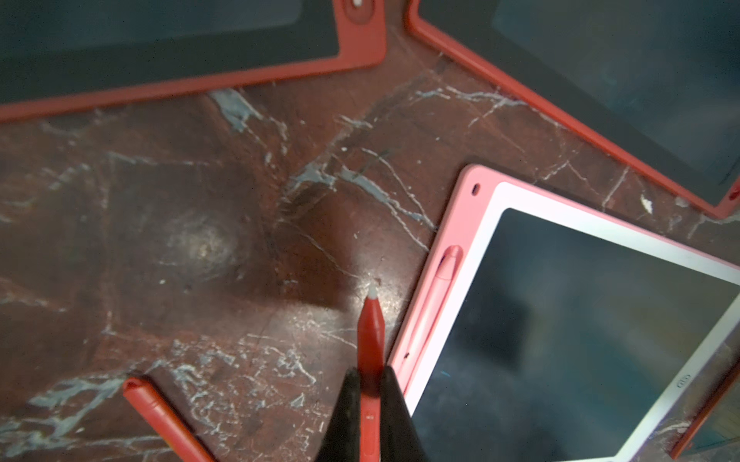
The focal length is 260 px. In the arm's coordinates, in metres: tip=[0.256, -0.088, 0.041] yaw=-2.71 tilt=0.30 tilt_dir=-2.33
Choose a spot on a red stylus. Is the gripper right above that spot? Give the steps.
Red stylus: at (147, 401)
Going straight down, the gripper lands at: (352, 325)
Gap right in the image ~ -0.084 m
Gap up in the image ~ -0.016 m
Image right, in the arm's axes = (cos(yaw), sin(yaw)) = (cos(-2.71), sin(-2.71)) = (-0.908, -0.418)
Image up, in the arm's axes = (-sin(yaw), cos(yaw)) = (0.418, -0.908)
Move = gap right * image right + gap up * image up = -0.084 * (-0.908, -0.418) + (-0.016) * (0.418, -0.908) = (0.070, 0.050) m
New position = tip + move = (0.256, -0.088) + (0.070, 0.050) = (0.326, -0.038) m
Distance to move = sqrt(0.070**2 + 0.050**2) = 0.086 m
Lined up (within 0.02 m)? 0.086 >= 0.02, so no
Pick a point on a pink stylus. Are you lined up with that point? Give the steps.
Pink stylus: at (445, 270)
Going straight down, the gripper lands at: (352, 325)
Gap right in the image ~ 0.042 m
Gap up in the image ~ 0.025 m
Image right, in the arm's axes = (cos(yaw), sin(yaw)) = (cos(-2.71), sin(-2.71)) = (-0.908, -0.418)
Image up, in the arm's axes = (-sin(yaw), cos(yaw)) = (0.418, -0.908)
Move = gap right * image right + gap up * image up = 0.042 * (-0.908, -0.418) + 0.025 * (0.418, -0.908) = (-0.028, -0.040) m
New position = tip + move = (0.256, -0.088) + (-0.028, -0.040) = (0.228, -0.128) m
Distance to move = sqrt((-0.028)**2 + (-0.040)**2) = 0.049 m
Lined up (within 0.02 m)? 0.049 >= 0.02, so no
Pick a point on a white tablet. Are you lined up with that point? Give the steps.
White tablet: at (569, 320)
Going straight down, the gripper lands at: (352, 325)
Gap right in the image ~ 0.127 m
Gap up in the image ~ -0.019 m
Image right, in the arm's axes = (cos(yaw), sin(yaw)) = (cos(-2.71), sin(-2.71)) = (-0.908, -0.418)
Image up, in the arm's axes = (-sin(yaw), cos(yaw)) = (0.418, -0.908)
Move = gap right * image right + gap up * image up = 0.127 * (-0.908, -0.418) + (-0.019) * (0.418, -0.908) = (-0.123, -0.036) m
New position = tip + move = (0.256, -0.088) + (-0.123, -0.036) = (0.133, -0.124) m
Distance to move = sqrt((-0.123)**2 + (-0.036)**2) = 0.128 m
Lined up (within 0.02 m)? 0.128 >= 0.02, so no
